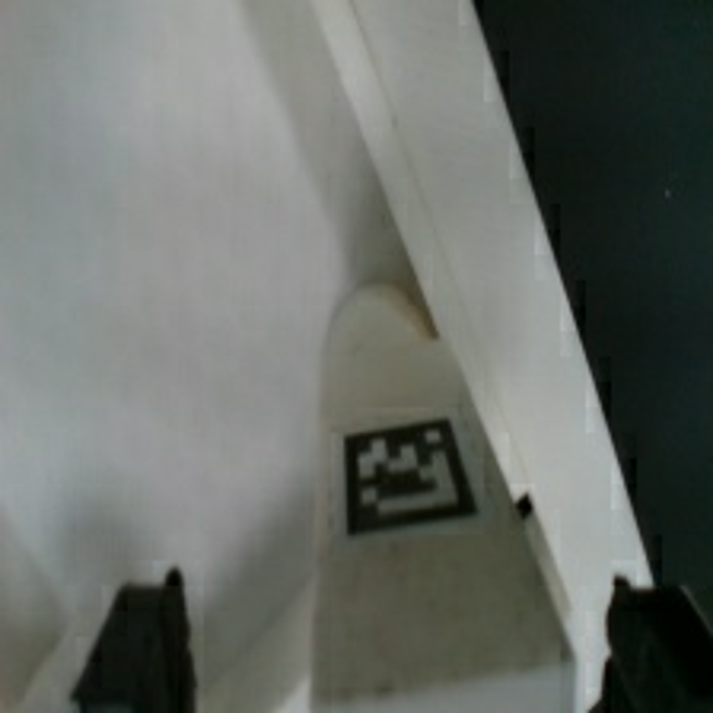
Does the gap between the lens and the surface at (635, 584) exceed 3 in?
Yes.
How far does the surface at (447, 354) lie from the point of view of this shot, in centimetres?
11.8 cm.
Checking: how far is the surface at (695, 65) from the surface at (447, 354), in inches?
3.5 in.
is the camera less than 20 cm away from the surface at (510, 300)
Yes.
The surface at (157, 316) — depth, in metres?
0.142 m.
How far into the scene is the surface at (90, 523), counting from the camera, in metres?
0.152 m.
